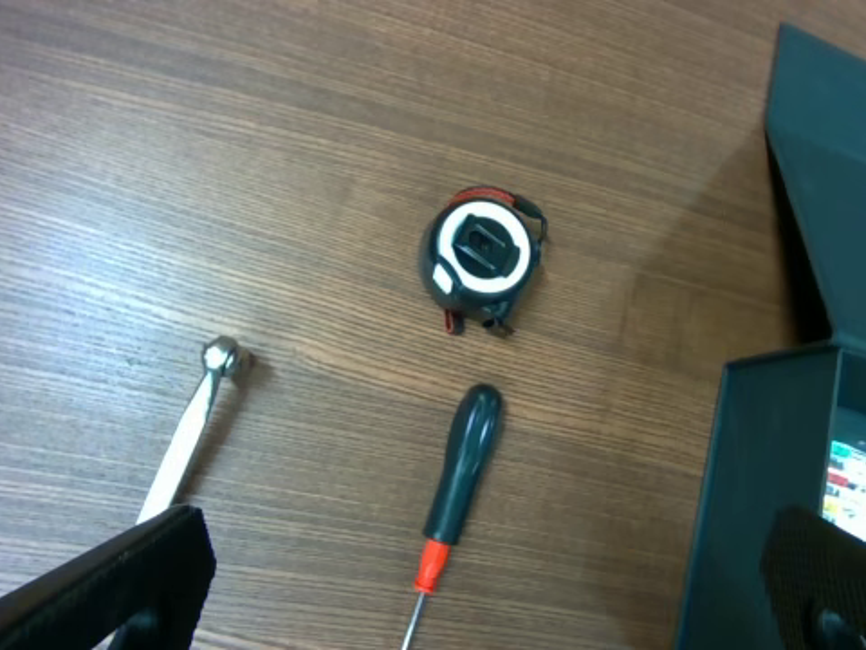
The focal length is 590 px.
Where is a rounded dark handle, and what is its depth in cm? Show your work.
Pixel: (477, 423)
Opposite edges: (433, 539), (490, 387)
Span in pixels = √((490 − 433)² + (539 − 387)²) = 162 px
Actual span ≈ 7.5 cm
Depth = focal length × actual span / span in pixels = 590 × 7.5 / 162 = 27.3 cm
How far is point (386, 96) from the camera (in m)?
0.317
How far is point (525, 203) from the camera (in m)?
0.300
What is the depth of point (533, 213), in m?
0.303
